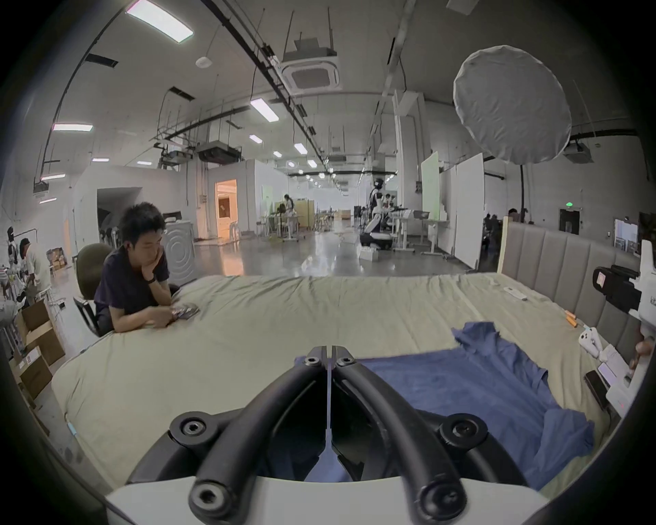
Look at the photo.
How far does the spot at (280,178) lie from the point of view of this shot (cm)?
~715.6 centimetres.
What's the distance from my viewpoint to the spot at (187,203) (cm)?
~574.1 centimetres.
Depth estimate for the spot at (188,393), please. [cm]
~28.4 centimetres.
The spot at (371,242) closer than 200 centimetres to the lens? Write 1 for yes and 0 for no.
0
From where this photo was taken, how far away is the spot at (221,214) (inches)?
~255.2 inches.
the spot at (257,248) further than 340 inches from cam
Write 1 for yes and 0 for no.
0
